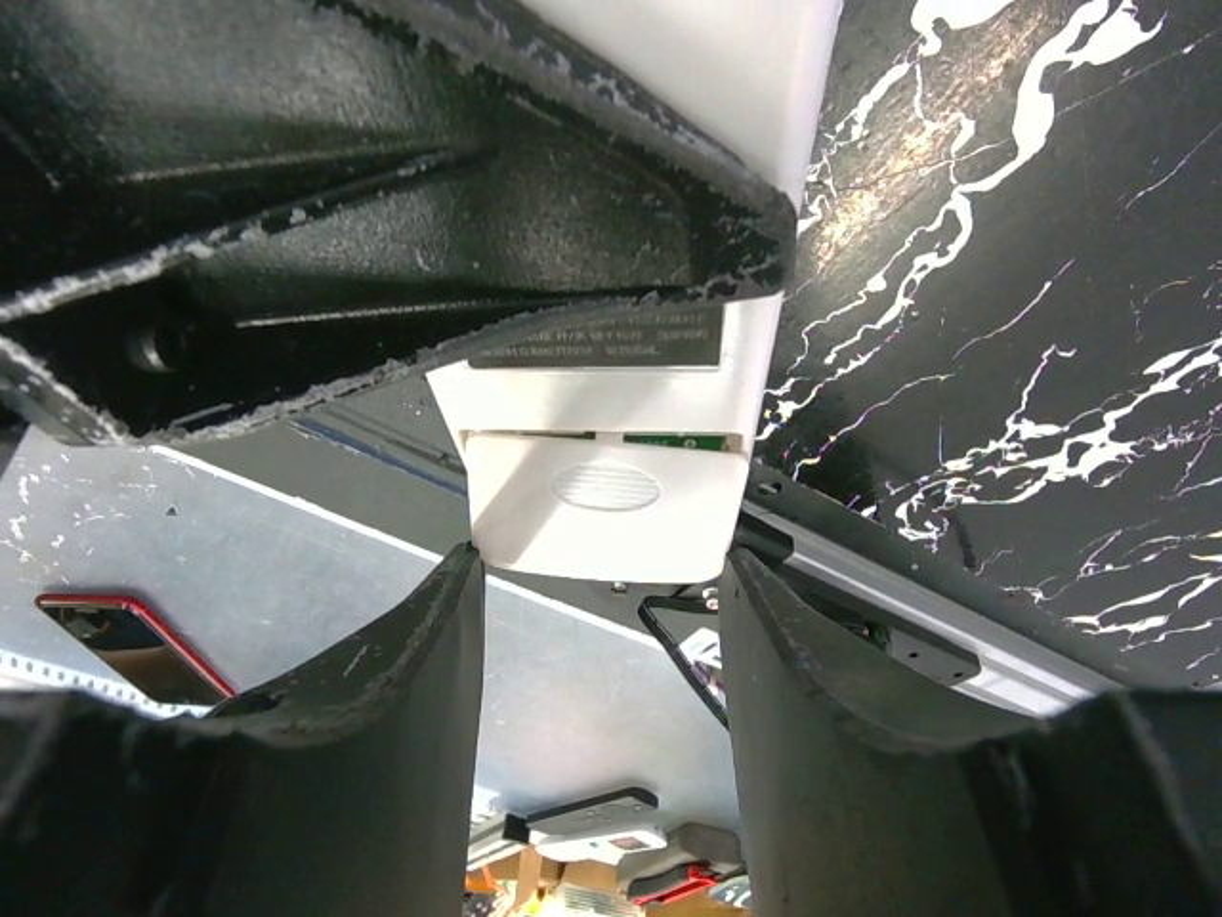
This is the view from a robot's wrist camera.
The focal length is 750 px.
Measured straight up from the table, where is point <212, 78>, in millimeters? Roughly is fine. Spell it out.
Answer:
One hundred eighty-one millimetres.
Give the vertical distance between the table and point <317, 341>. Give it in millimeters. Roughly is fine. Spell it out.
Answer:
One hundred seventy-eight millimetres.
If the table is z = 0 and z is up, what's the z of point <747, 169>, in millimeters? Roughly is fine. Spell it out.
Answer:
One hundred seventy-three millimetres.
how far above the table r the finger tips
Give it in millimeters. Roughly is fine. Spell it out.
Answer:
One hundred sixty-one millimetres.
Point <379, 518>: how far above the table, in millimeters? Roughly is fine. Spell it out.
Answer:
Zero millimetres.
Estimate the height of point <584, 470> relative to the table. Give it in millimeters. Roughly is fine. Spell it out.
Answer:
One hundred sixty-three millimetres.
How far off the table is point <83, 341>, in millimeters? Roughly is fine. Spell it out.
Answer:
One hundred ninety millimetres.
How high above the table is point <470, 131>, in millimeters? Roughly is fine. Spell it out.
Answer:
One hundred seventy-eight millimetres.
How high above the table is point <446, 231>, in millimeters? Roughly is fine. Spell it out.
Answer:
One hundred seventy-six millimetres.
